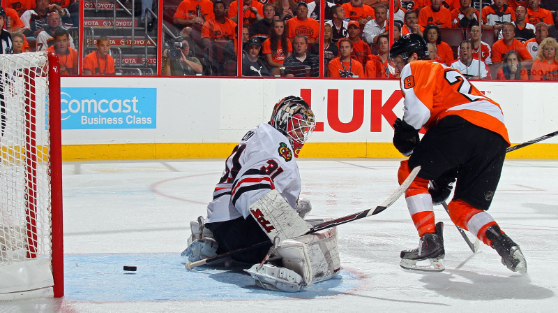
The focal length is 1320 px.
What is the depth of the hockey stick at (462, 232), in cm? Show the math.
Endpoints: (445, 201), (478, 250)
True span ~ 29.2 cm
Span in pixels = sqrt((478 - 445)**2 + (250 - 201)**2) = 59 px
Depth = focal length * true span / span in pixels = 1320 * 29.2 / 59 = 653.3 cm
